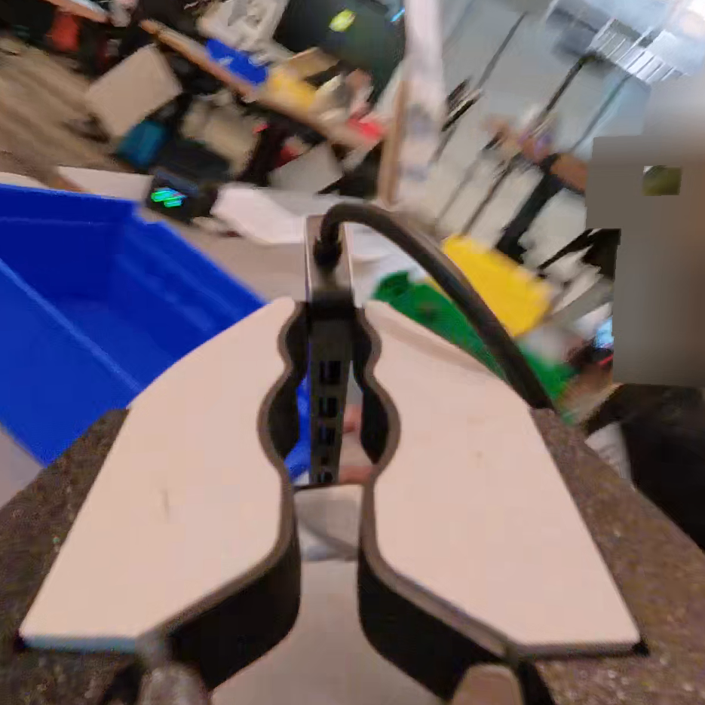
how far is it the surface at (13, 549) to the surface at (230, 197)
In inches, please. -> 43 inches
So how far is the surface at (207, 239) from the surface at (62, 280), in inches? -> 13 inches
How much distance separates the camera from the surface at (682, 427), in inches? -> 9 inches
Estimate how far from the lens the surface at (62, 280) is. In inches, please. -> 21 inches
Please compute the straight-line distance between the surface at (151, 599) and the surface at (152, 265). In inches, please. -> 21 inches
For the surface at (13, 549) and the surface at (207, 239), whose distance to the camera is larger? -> the surface at (207, 239)
